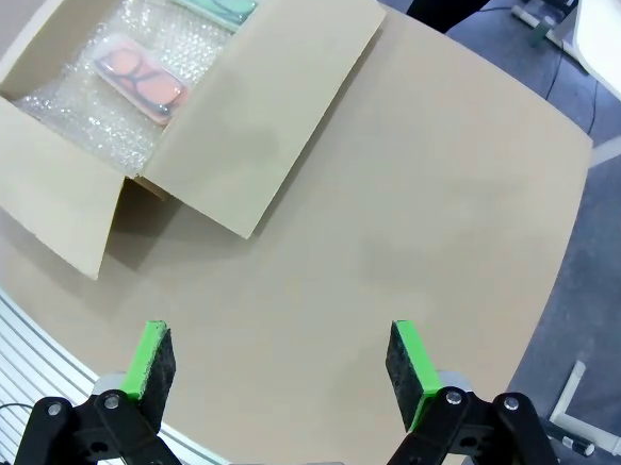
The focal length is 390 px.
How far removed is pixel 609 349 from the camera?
1.201 meters

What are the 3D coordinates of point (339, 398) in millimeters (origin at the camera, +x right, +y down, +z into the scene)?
(31, 178, 388)

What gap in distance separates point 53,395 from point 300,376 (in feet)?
1.038

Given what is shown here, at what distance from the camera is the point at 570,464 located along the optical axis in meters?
1.110

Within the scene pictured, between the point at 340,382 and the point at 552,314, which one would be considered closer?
the point at 340,382

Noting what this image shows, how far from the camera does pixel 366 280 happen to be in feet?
1.340

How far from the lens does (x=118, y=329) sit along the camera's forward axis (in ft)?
1.288

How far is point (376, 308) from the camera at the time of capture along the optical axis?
0.404 m

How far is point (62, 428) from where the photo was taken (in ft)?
0.251

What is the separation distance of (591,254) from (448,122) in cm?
128.1

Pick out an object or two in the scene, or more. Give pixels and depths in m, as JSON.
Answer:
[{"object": "pink case", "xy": [139, 77], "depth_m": 0.431}]

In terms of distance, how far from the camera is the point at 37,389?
0.376 metres

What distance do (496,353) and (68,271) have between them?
1.696 ft

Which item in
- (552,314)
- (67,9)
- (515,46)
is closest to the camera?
(67,9)

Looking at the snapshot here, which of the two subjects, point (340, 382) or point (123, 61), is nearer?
point (340, 382)

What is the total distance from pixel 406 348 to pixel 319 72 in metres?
0.344

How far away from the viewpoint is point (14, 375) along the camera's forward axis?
377mm

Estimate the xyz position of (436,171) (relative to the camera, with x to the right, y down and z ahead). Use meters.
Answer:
(0.146, -0.071, 0.430)
